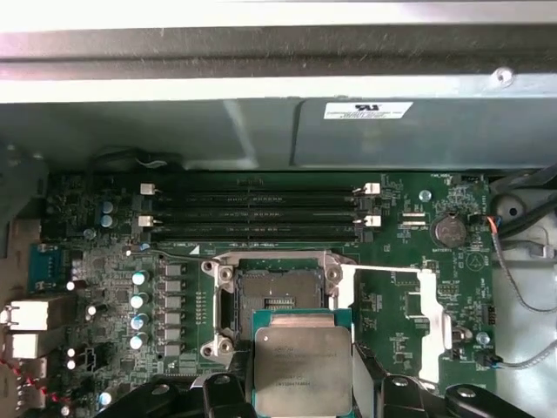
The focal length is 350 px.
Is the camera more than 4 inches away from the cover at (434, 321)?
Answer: yes
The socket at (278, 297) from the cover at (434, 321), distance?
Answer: 94 millimeters
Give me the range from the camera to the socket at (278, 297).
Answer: 226 millimeters
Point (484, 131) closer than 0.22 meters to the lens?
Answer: yes
